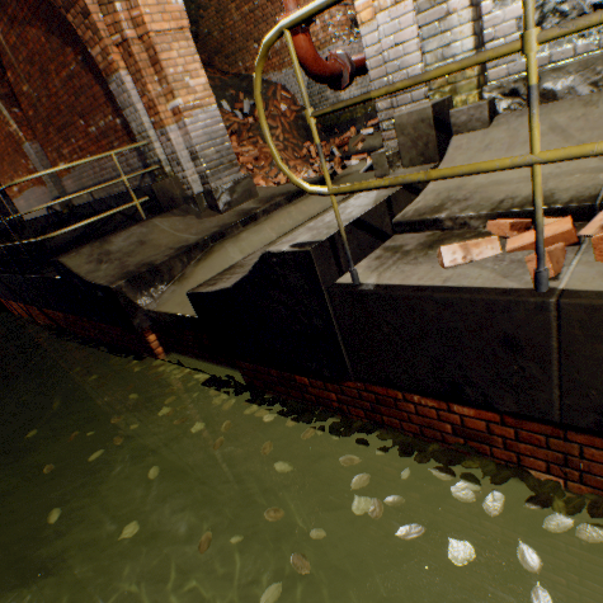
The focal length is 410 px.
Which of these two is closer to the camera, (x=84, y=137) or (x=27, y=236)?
(x=84, y=137)

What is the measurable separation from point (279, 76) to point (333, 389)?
10.2 meters

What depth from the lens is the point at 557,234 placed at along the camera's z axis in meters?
2.00

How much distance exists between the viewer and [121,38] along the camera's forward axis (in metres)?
6.03

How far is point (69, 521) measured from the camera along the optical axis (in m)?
8.83

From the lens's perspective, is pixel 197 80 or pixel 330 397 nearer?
pixel 330 397

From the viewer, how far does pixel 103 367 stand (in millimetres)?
7710

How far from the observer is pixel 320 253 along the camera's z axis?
2.46 m

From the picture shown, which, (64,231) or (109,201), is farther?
(109,201)

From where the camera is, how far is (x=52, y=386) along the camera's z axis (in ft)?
41.2

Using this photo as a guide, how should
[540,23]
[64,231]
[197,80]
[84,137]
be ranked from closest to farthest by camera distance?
[540,23] < [64,231] < [197,80] < [84,137]

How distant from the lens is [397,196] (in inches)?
119

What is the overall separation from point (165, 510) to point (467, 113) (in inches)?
318

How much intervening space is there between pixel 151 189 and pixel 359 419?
521 centimetres

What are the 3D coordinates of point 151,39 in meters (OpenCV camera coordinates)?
(-2.02, -3.52, 5.92)

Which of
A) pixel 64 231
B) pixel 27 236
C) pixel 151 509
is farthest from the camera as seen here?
pixel 27 236

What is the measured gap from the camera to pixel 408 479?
3.09 m

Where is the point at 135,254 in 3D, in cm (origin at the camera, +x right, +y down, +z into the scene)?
(-228, -62, 578)

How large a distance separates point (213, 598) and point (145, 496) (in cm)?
302

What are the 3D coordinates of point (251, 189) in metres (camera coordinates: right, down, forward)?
(-0.82, -1.85, 7.07)

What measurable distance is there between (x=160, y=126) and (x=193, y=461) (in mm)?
5546

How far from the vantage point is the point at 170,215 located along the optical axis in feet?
21.7

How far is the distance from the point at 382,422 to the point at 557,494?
1.17 metres
